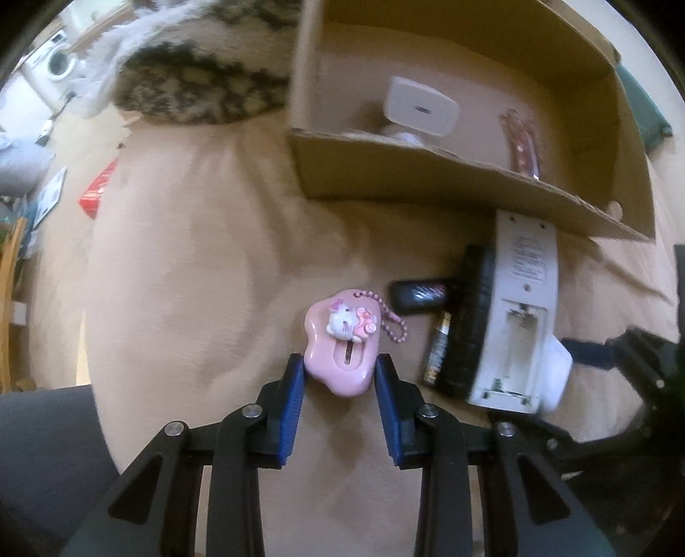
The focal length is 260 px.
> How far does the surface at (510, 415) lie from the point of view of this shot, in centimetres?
Around 11.7 centimetres.
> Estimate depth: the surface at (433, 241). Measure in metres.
Around 0.162 metres.
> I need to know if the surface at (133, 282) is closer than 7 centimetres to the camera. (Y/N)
N.
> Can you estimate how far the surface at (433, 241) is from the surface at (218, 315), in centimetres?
Around 14.0 centimetres.
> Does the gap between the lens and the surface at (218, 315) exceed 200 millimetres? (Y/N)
N.
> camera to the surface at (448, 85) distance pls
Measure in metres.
Around 0.162 metres.
